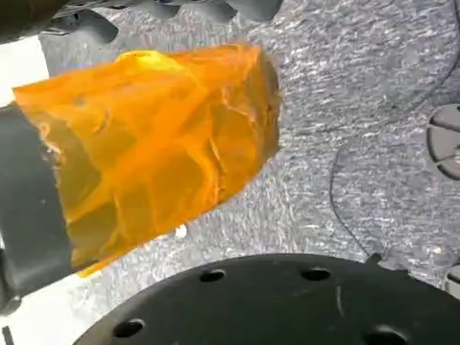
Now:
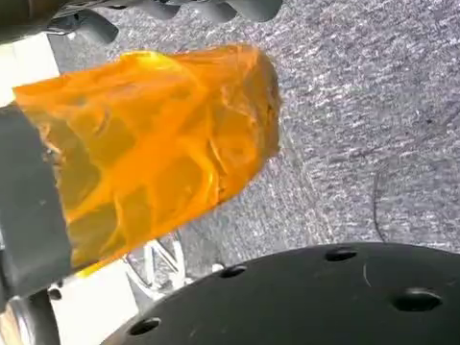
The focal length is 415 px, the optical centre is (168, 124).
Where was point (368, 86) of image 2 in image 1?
[342, 65]
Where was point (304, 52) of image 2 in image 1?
[286, 24]
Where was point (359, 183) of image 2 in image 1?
[321, 157]
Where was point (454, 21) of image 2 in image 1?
[433, 13]
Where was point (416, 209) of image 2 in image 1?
[368, 187]
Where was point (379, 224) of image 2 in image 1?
[334, 196]
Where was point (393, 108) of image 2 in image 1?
[362, 90]
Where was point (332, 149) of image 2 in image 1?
[300, 122]
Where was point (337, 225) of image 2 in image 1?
[295, 193]
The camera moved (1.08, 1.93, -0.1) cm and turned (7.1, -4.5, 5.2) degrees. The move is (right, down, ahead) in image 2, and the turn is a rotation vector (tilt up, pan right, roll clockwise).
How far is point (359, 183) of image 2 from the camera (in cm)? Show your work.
In image 1: (321, 157)
Lens distortion: small
With the camera's turn undone = (321, 157) rotated by (-7.1, 4.5, -5.2) degrees = (367, 195)
Shift in y = 195 − 183 = 12 px
Pixels from centre = 195 − 124 = 71 px
Depth = (focal length × move down − pixels from centre × move ahead) ÷ shift = (415 × 1.93 − 71 × (-0.1)) ÷ 12 = (800.95 − (-7.1)) ÷ 12 = 808.05 ÷ 12 = 67.3 cm
